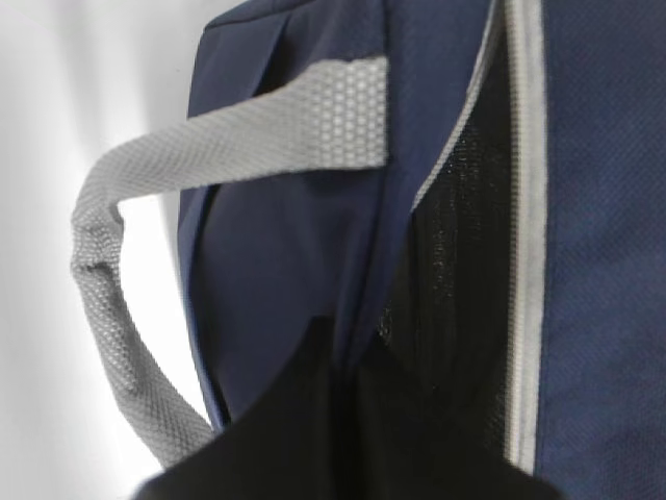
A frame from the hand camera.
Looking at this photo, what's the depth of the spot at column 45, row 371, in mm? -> 295
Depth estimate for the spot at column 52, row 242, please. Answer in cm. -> 28.5
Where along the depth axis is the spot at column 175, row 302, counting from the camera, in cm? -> 30.0
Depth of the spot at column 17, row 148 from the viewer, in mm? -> 275
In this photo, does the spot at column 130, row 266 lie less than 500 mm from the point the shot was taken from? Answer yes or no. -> Yes
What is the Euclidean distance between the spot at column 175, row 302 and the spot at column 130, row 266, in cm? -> 3.3
